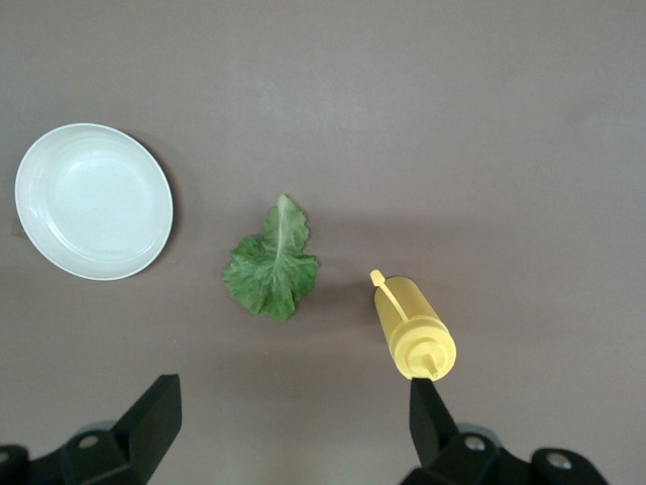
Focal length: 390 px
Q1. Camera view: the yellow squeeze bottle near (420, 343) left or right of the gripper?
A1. Going by the photo, right.

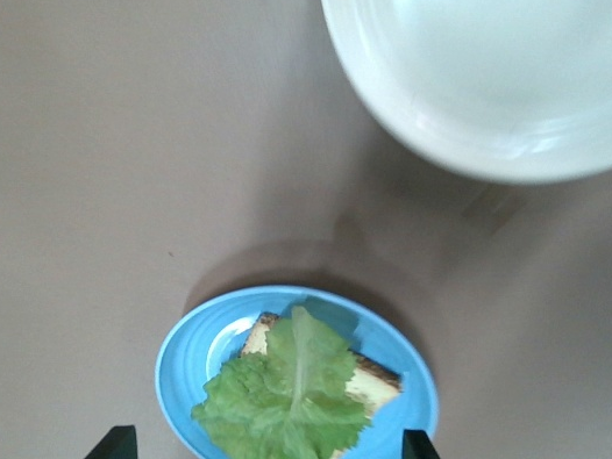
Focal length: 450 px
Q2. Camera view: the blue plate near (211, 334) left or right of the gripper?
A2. Going by the photo, left.

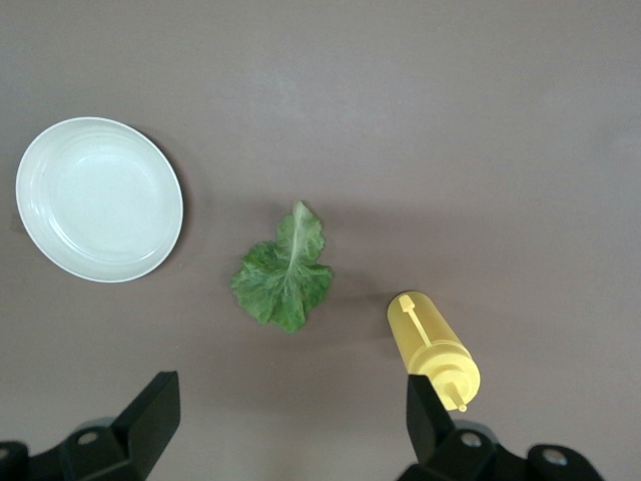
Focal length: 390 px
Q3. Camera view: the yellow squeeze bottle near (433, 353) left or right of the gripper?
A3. Going by the photo, right.

